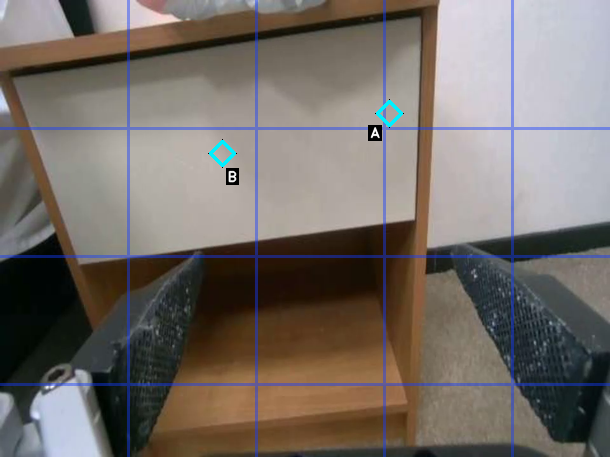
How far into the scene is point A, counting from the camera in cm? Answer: The camera is 29.9 cm from point A.
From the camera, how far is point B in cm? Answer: 31.1 cm.
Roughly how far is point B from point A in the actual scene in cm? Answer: Approximately 16.7 cm.
